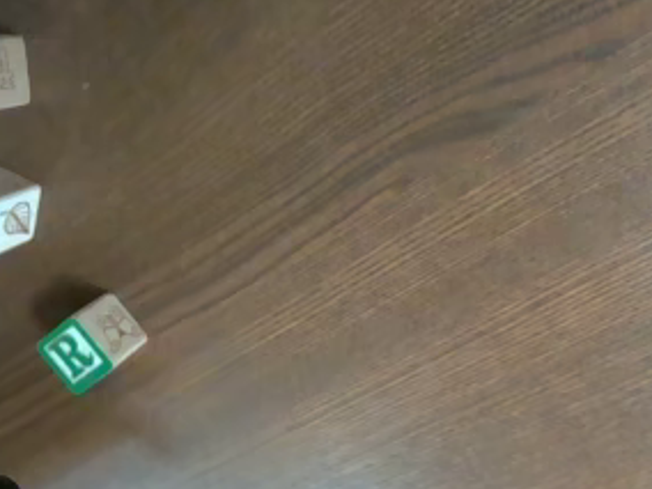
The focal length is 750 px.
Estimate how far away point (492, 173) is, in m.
0.301
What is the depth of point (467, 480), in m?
0.350
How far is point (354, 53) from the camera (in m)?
0.299
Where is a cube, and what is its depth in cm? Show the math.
Location: (97, 338)
Opposite edges: (55, 373), (130, 312)
Apparent size = sqrt((130 - 55)**2 + (373 - 312)**2) = 97 px
Actual size ~ 4.3 cm
Depth = focal length * actual size / apparent size = 750 * 4.3 / 97 = 33.2 cm
